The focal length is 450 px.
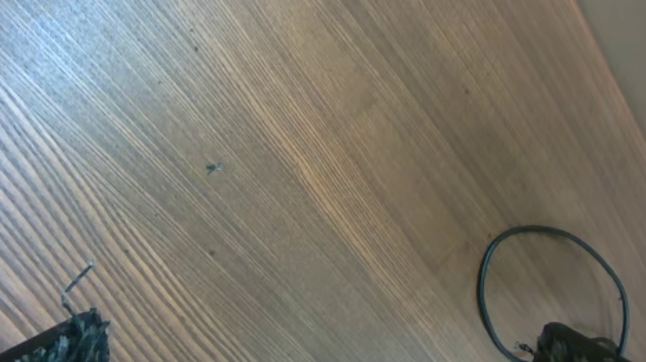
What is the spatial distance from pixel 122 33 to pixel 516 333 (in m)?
0.460

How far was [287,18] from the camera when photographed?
369 millimetres

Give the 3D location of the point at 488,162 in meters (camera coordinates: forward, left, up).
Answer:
(0.450, -0.167, 0.019)

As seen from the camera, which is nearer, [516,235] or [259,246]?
[259,246]

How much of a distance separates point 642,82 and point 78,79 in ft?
1.878

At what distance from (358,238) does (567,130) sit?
0.920 ft

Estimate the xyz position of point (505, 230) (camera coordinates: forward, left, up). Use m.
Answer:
(0.459, -0.188, -0.051)

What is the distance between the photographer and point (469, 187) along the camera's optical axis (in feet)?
1.447

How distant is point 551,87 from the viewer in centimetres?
48.3

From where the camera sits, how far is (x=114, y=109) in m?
0.320

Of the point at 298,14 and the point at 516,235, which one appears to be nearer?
the point at 298,14

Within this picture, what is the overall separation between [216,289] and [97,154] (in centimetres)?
13.2

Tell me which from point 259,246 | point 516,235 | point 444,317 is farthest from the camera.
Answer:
point 516,235

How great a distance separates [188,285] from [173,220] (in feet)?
0.167

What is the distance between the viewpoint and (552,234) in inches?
19.11

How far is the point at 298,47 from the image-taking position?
37.3 cm

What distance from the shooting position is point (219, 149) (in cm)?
34.9

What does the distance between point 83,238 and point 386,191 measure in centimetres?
24.5

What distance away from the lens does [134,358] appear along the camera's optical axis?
12.82 inches

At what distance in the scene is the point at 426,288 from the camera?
0.422 metres

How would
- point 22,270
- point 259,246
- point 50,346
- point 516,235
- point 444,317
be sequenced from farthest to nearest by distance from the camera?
point 516,235 > point 444,317 > point 259,246 > point 22,270 > point 50,346

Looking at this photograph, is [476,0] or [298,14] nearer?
[298,14]

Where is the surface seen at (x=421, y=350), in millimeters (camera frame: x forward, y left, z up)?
(420, -93, -160)
